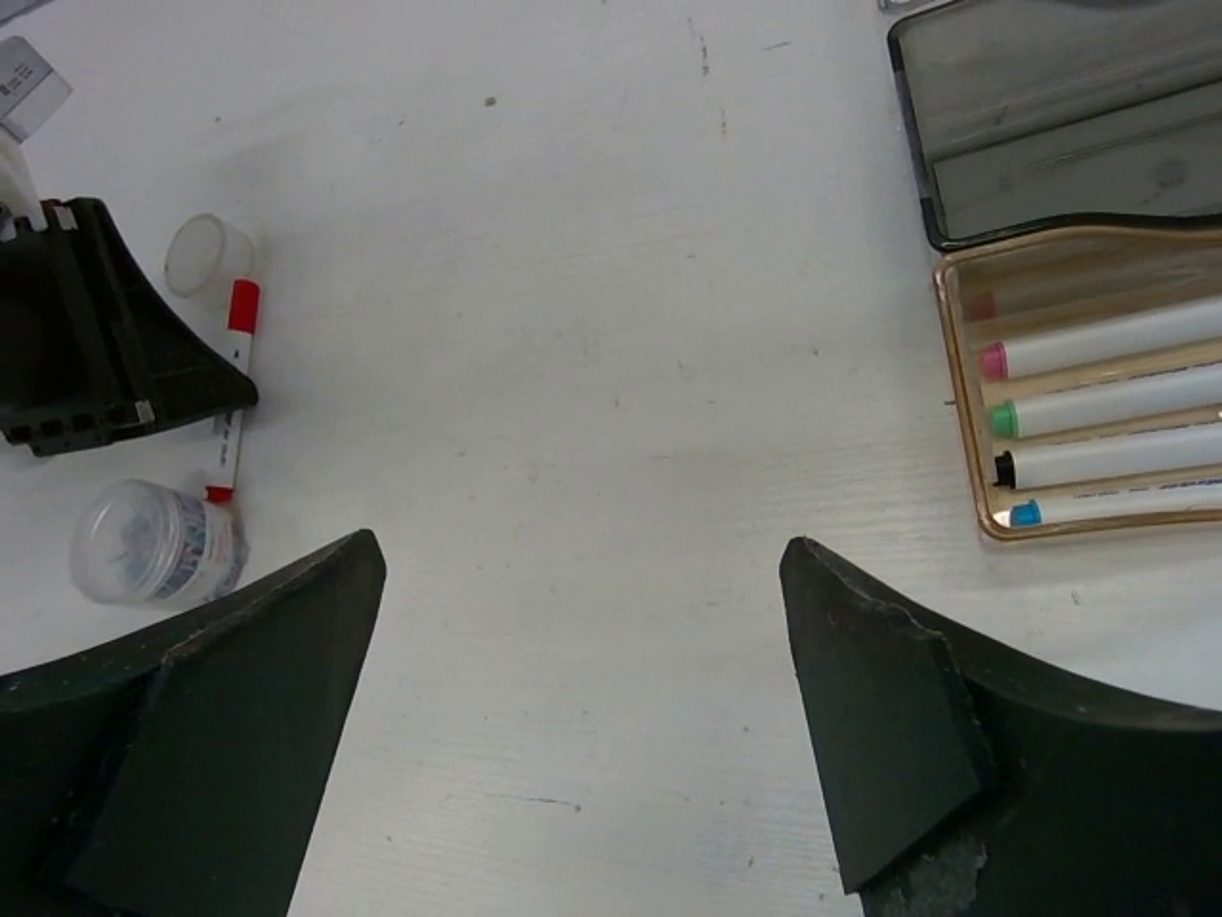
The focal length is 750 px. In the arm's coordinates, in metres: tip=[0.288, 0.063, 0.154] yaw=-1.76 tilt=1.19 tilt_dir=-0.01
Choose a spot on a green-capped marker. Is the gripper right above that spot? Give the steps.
Green-capped marker: at (1003, 419)
Going straight down, the gripper lands at: (750, 606)
Error right in the picture ≈ 0.089 m
Error up in the picture ≈ 0.056 m
Picture right, in the arm's axes = (cos(yaw), sin(yaw)) = (cos(-1.76), sin(-1.76)) = (-0.188, -0.982)
Picture up, in the arm's axes = (-sin(yaw), cos(yaw)) = (0.982, -0.188)
Move = error right × picture right + error up × picture up = 0.089 × (-0.188, -0.982) + 0.056 × (0.982, -0.188) = (0.038, -0.098) m
Goal = tip + move = (0.288, 0.063) + (0.038, -0.098) = (0.326, -0.035) m
Length of the move = √(0.038² + (-0.098)²) = 0.105 m
Lined up (within 0.02 m)? 0.105 ≥ 0.02, so no
